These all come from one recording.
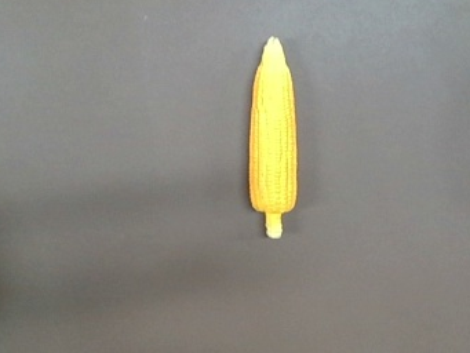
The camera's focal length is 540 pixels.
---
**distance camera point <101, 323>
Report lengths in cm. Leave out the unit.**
63

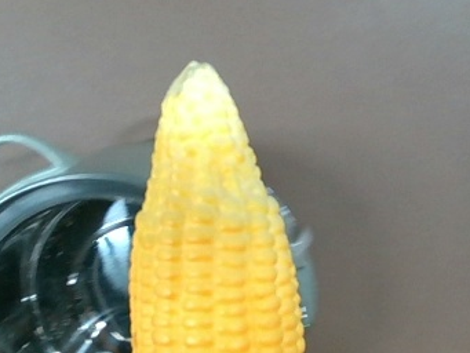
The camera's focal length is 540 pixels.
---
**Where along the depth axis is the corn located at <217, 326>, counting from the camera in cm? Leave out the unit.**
12

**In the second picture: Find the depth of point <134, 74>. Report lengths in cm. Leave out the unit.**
44

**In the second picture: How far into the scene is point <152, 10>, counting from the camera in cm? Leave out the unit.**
43

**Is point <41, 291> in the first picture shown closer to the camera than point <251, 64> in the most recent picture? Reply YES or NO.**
NO.

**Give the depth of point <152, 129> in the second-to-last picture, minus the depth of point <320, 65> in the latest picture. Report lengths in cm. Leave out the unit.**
17

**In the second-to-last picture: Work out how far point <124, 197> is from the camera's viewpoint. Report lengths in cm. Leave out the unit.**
61

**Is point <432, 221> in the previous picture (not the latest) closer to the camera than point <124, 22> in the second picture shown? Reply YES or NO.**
NO.

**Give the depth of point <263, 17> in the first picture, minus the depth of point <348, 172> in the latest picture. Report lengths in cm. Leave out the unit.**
13

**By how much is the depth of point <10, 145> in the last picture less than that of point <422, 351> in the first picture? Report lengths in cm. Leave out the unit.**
14

